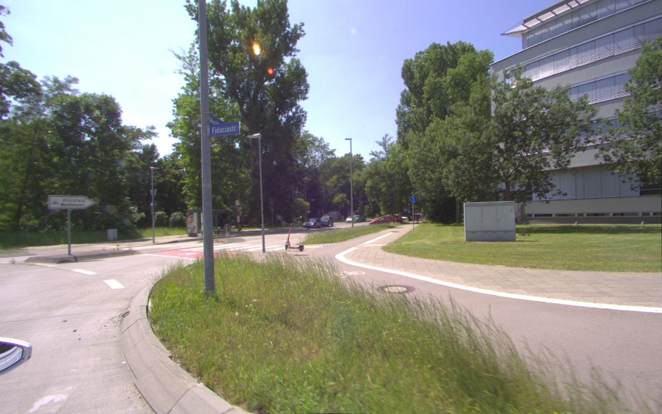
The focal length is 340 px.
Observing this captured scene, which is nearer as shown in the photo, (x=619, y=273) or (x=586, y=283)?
(x=586, y=283)

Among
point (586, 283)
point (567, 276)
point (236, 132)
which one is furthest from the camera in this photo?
point (567, 276)

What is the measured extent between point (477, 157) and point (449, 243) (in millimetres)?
10906

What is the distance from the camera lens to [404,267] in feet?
30.2

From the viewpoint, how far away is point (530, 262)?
8.95m

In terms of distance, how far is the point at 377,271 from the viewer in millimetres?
8785

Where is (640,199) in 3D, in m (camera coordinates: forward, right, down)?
(26.02, 23.73, -0.99)

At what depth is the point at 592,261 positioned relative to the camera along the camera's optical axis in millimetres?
8515

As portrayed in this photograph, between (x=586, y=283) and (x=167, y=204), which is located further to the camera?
(x=167, y=204)

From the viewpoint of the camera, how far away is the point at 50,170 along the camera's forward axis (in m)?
27.7

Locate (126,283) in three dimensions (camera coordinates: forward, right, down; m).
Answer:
(8.19, -4.97, 1.63)

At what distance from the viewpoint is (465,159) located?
2293cm

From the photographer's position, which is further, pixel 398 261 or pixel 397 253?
pixel 397 253

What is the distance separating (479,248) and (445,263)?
3.84m

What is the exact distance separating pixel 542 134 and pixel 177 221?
36780mm

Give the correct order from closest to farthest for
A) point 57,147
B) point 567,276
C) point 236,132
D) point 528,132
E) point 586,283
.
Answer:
point 236,132 < point 586,283 < point 567,276 < point 528,132 < point 57,147

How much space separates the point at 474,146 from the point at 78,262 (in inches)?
884

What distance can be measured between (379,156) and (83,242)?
40.6 m

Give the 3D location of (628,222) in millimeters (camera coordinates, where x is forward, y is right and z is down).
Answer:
(26567, 23333, 649)

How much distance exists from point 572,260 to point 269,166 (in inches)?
1673

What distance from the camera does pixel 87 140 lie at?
1192 inches

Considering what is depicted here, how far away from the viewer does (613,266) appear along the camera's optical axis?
7.80 m

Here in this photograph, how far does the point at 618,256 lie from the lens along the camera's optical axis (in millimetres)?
8836
